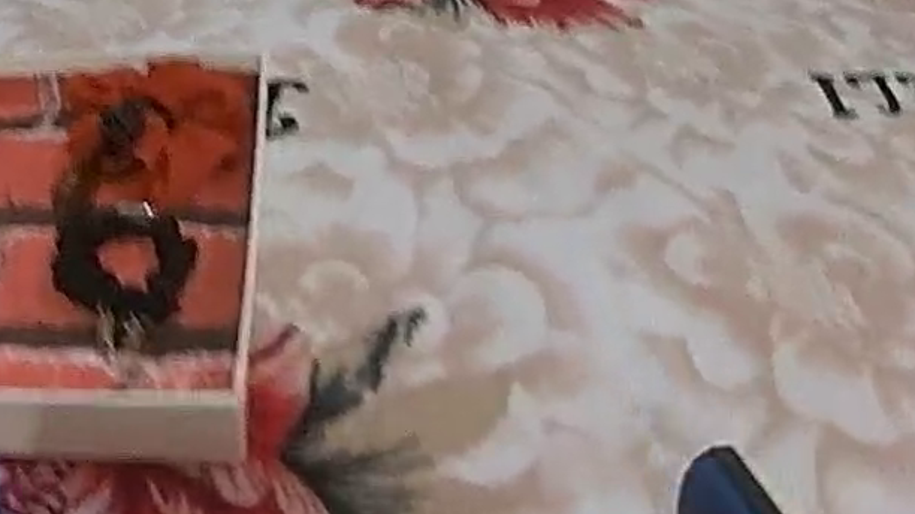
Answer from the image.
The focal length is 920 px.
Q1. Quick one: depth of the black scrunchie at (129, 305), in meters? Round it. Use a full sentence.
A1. The range from the camera to the black scrunchie at (129, 305) is 0.35 m.

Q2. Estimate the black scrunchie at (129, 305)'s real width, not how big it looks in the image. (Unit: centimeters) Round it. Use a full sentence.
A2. To fit around the black scrunchie at (129, 305), the fingers should spread 6 cm.

